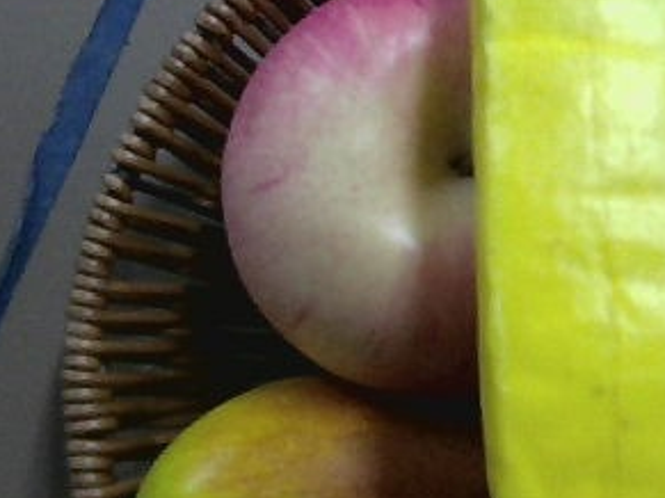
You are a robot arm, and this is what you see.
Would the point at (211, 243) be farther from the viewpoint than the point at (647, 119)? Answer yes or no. yes
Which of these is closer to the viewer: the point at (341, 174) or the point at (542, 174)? the point at (542, 174)
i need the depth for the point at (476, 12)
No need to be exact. around 15 cm
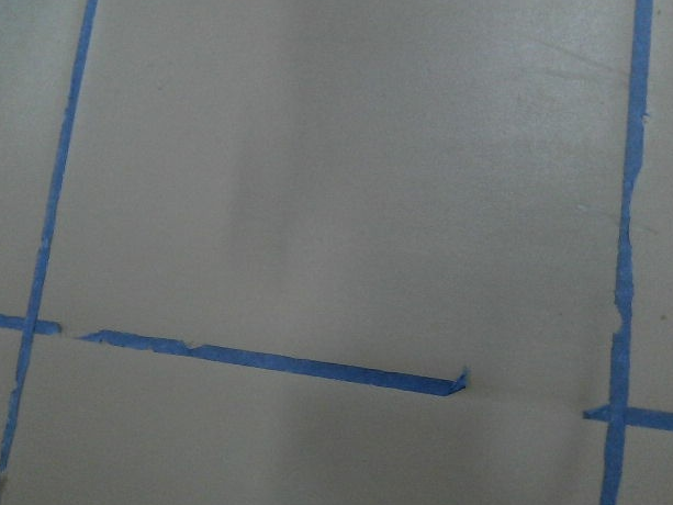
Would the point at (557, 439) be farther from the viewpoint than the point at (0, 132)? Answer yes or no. no
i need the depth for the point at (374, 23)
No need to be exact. around 35 cm
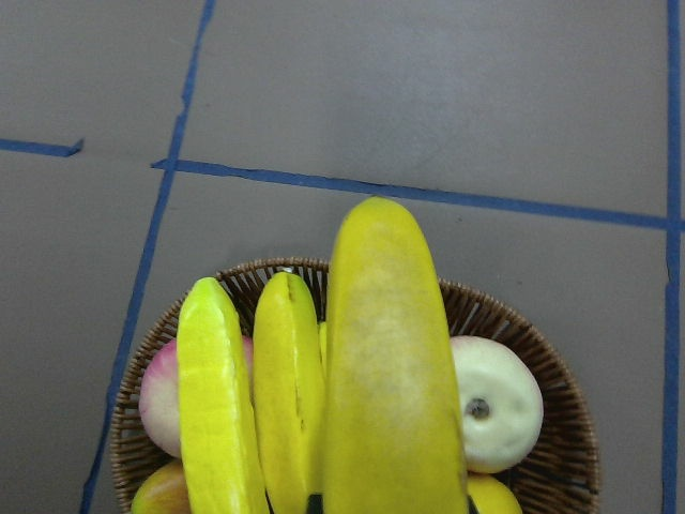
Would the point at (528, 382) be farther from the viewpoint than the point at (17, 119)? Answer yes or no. no
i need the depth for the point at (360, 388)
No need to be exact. around 16 cm
